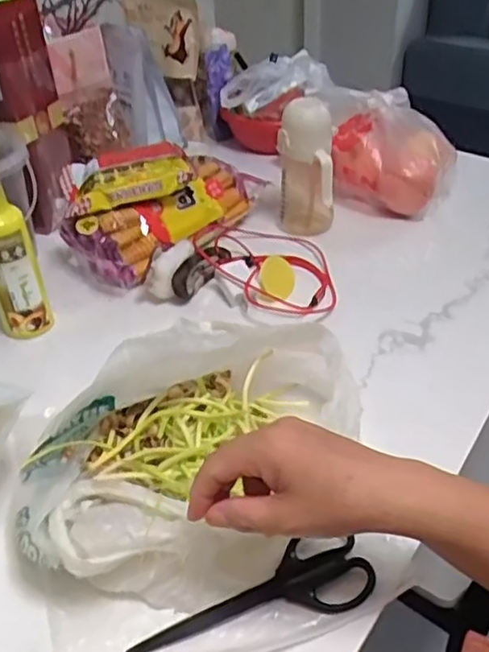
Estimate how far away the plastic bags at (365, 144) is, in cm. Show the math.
Endpoints: (222, 88), (451, 176)
Real size ≈ 38.0 cm
Apparent size = √((451 - 222)² + (176 - 88)²) = 245 px
Focal length ≈ 620 px
Distance from the camera = focal length · real size / apparent size = 620 · 38.0 / 245 = 96.2 cm
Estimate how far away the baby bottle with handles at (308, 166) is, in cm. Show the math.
Endpoints: (305, 97), (305, 236)
Real size ≈ 18.4 cm
Apparent size = 236 - 97 = 139 px
Distance from the camera = focal length · real size / apparent size = 620 · 18.4 / 139 = 82.1 cm
